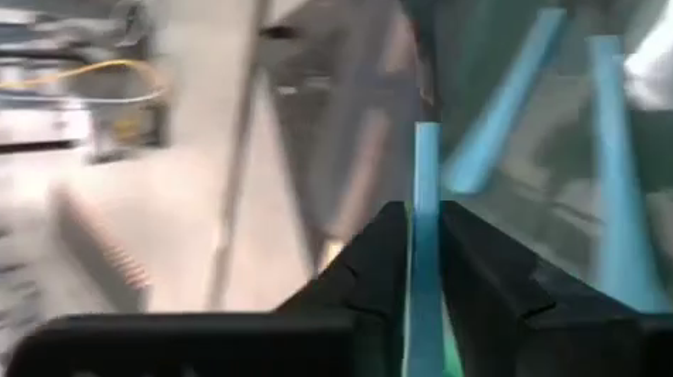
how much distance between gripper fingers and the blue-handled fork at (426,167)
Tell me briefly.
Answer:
0.5 inches from the fingertips.
